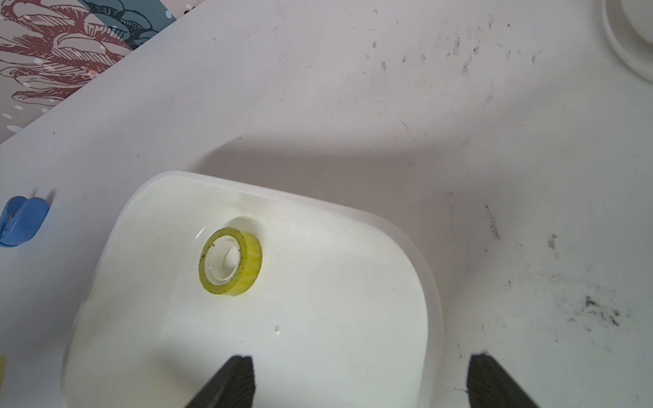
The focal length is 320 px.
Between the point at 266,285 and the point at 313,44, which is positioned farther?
the point at 313,44

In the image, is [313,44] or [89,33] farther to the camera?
[89,33]

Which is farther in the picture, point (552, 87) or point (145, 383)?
point (145, 383)

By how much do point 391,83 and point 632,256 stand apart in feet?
0.62

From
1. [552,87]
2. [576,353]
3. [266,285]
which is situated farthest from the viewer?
[266,285]

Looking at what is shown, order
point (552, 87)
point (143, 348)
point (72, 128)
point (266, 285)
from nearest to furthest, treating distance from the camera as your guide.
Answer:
point (552, 87) → point (266, 285) → point (143, 348) → point (72, 128)

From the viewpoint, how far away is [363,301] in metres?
0.22

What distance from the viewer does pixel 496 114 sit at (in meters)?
0.21

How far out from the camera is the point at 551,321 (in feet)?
0.56

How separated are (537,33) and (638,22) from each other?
61 millimetres

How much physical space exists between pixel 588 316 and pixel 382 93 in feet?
0.64

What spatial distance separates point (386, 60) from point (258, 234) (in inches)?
6.84

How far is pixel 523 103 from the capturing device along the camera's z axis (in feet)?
0.67

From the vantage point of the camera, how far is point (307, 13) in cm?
32.6

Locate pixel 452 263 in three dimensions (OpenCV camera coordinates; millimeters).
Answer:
(81, 35, 202)

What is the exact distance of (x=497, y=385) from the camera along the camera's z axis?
7.8 centimetres

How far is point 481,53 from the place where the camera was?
22.7 cm

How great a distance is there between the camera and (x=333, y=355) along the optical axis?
0.729ft

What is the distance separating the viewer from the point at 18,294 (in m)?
0.43

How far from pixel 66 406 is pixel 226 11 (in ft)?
1.24

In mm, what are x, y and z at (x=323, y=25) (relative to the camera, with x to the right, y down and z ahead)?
(-1, -164, 311)

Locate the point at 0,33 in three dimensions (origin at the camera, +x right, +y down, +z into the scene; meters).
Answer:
(-0.445, -0.221, 0.480)

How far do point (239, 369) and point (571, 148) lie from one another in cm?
21.0
